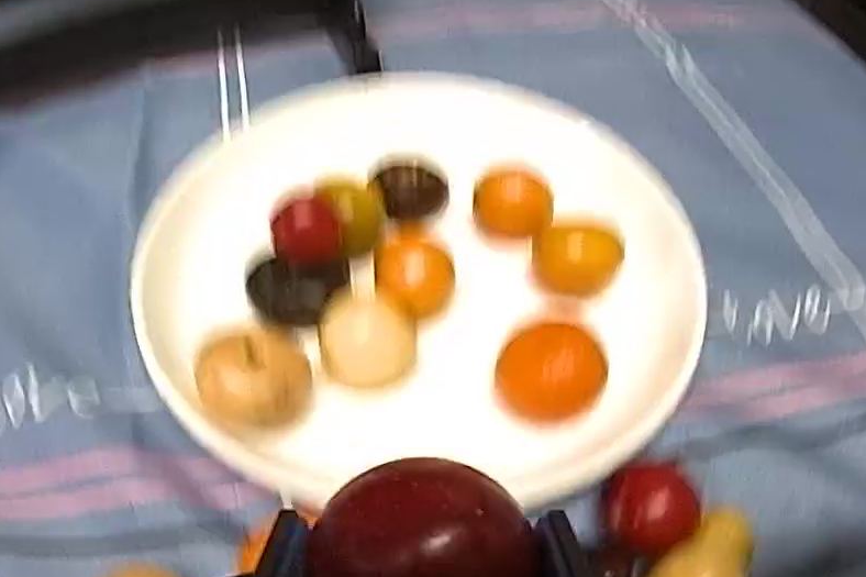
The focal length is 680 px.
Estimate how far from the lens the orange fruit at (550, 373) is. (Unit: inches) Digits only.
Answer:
9.8
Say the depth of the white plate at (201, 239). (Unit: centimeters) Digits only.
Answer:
31.1
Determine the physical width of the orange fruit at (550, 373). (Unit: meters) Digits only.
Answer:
0.043
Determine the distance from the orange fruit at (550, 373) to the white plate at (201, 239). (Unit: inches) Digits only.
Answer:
7.0
